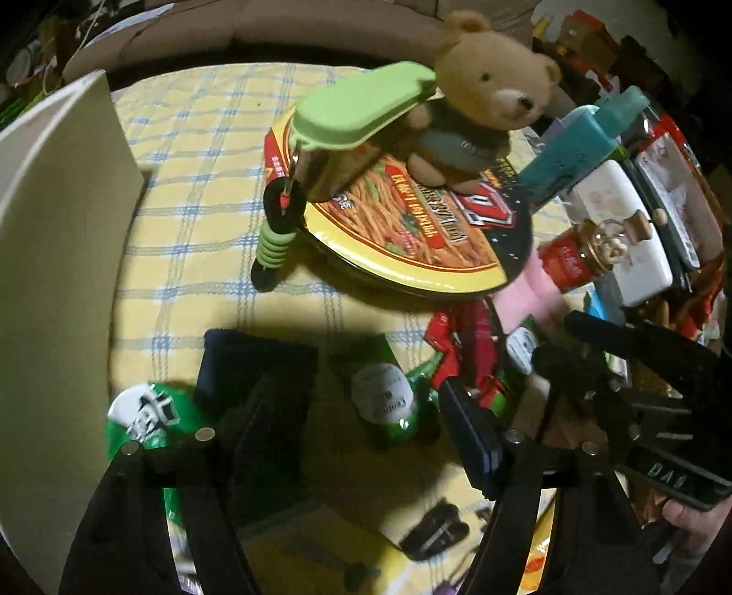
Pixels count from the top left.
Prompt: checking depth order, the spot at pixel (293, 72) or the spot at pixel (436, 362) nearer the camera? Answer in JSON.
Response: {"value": "spot at pixel (436, 362)"}

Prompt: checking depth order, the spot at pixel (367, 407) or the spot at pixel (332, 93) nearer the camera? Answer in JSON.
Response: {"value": "spot at pixel (332, 93)"}

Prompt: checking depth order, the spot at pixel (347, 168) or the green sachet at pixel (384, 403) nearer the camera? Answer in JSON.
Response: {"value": "spot at pixel (347, 168)"}

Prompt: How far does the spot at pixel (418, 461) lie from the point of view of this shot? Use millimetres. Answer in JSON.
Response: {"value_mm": 135}

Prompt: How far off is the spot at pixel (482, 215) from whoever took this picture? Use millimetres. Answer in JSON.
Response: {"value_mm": 139}

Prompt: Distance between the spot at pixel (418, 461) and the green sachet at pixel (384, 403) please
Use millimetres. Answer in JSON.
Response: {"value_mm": 42}

